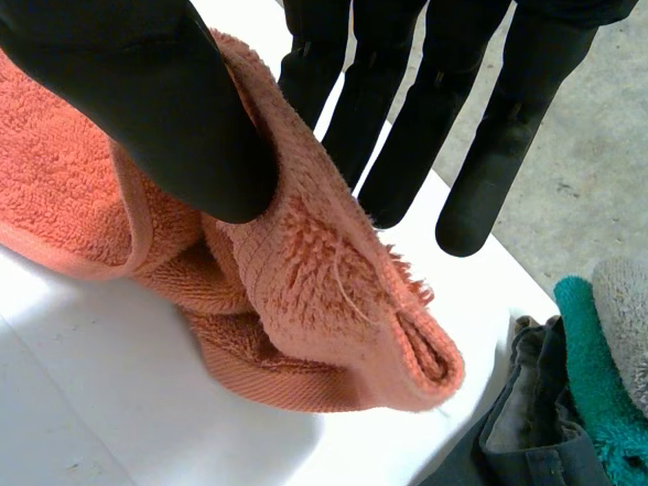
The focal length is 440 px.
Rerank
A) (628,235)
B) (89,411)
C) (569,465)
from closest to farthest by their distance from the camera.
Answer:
(89,411) < (569,465) < (628,235)

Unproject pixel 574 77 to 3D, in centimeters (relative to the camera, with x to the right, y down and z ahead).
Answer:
(29.2, -19.3, 50.0)

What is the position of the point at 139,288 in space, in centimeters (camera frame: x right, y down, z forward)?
(-7.7, 1.9, 18.1)

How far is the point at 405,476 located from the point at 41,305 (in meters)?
0.178

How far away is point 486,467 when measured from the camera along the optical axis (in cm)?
21.3

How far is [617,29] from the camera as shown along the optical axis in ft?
1.540

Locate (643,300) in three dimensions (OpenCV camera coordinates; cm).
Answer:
(18.2, 3.3, 24.4)

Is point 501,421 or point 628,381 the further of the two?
point 501,421

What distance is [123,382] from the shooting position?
0.155m

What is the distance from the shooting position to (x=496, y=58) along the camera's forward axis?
52.9 cm

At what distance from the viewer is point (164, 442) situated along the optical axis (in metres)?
0.152

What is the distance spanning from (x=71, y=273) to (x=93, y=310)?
0.052ft

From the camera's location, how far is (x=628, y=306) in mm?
241

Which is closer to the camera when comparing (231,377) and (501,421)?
(231,377)

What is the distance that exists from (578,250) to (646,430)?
0.418 meters

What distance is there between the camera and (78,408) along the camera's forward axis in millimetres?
141

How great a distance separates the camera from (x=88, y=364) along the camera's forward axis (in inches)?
5.96

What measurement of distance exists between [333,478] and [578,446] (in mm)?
106

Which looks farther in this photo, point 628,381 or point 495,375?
point 495,375

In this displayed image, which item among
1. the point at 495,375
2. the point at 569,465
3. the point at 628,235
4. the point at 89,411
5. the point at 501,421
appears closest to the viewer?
the point at 89,411

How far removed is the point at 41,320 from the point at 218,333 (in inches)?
2.44

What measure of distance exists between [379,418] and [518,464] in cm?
6.8

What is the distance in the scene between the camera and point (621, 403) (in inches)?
8.08
